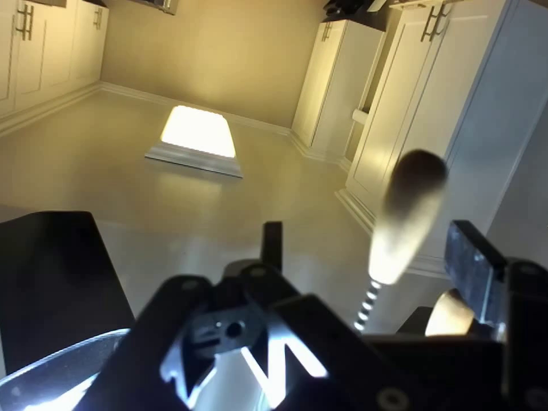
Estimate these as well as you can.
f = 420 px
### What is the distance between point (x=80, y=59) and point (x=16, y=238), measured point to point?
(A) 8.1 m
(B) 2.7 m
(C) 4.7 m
B

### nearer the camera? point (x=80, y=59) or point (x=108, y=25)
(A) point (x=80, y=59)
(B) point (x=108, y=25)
A

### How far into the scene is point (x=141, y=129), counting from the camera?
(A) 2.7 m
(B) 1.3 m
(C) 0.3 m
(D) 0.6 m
A

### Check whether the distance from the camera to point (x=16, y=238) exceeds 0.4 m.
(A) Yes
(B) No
A

